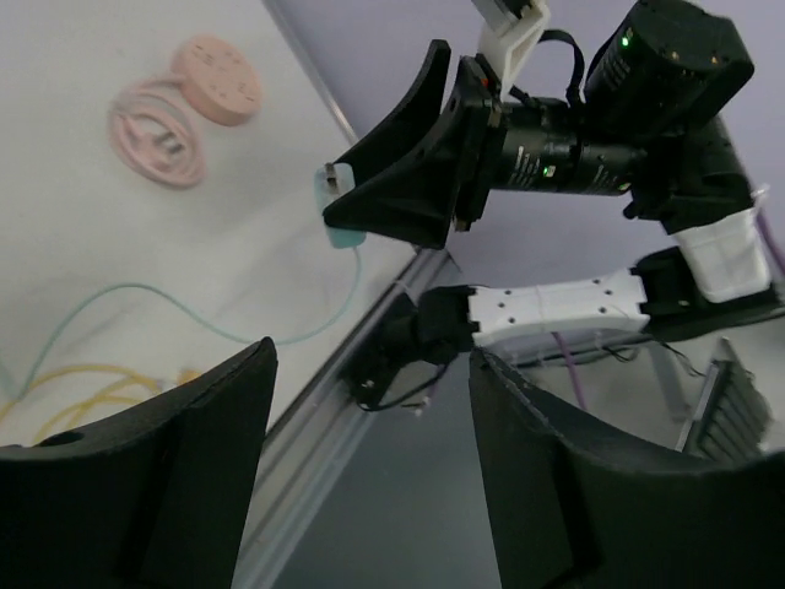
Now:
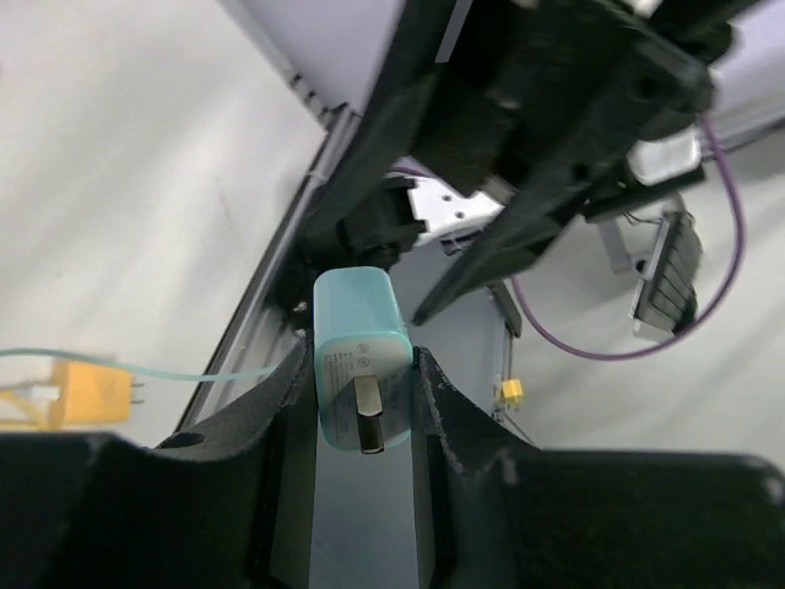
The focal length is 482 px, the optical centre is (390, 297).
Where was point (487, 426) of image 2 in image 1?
on the gripper
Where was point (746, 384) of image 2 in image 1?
out of view
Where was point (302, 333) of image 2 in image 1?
[367, 407]
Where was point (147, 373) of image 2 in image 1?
hidden
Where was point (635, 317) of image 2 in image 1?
hidden
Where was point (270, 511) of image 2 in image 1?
on the gripper
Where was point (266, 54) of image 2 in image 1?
hidden
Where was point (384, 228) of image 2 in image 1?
[445, 325]
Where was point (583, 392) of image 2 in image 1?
hidden
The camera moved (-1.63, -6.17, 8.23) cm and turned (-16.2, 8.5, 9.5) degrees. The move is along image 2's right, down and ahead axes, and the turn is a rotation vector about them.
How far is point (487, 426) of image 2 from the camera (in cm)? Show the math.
Match in image 1: it moves with the camera, so can't triangulate
Depth by eye ≈ 8.5 cm
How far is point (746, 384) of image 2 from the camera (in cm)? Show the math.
Match in image 1: out of view, so can't triangulate
Depth by eye ≈ 118.3 cm
